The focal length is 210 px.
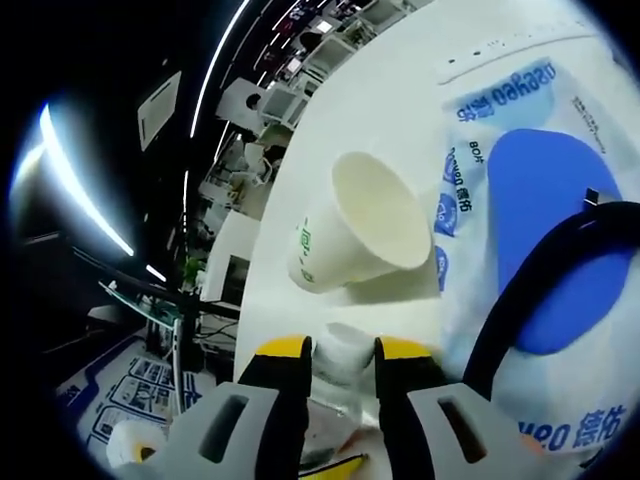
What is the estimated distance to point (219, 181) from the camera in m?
4.45

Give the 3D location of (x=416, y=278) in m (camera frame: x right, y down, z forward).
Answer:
(0.046, 0.022, 0.127)

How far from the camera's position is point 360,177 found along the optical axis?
0.10m

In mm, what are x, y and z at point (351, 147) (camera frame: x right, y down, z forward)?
(12, -126, 257)

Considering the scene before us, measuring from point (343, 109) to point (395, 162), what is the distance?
24.5 cm

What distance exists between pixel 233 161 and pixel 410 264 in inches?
213.11

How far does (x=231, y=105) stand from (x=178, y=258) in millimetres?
3801

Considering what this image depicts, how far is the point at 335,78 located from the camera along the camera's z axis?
54.4cm

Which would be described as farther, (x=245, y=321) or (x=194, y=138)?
(x=194, y=138)

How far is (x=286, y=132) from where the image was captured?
10.150 feet

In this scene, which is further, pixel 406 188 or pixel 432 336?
pixel 406 188

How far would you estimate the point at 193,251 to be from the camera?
165.02 inches

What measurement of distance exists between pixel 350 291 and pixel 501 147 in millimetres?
150

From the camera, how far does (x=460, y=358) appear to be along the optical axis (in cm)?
7.2

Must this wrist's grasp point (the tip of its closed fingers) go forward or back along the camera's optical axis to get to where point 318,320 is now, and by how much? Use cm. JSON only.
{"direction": "forward", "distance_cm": 6.2}

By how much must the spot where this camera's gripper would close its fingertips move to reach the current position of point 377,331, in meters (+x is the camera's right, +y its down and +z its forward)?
(0.013, 0.005, 0.008)

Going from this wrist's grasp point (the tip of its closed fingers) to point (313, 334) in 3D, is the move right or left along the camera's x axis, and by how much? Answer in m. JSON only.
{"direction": "left", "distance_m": 0.039}

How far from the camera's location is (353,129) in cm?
27.4

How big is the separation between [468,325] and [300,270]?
0.10 meters

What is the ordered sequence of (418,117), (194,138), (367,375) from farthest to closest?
(194,138), (418,117), (367,375)

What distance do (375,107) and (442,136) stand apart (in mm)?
150

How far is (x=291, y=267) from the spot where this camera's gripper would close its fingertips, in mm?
62

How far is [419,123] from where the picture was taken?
6.67 inches

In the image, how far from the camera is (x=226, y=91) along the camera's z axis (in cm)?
339.1

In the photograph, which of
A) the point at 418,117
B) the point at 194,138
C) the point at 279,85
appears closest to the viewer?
the point at 418,117

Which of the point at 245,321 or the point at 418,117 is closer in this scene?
the point at 418,117

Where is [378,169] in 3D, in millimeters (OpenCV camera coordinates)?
(21, -44, 119)
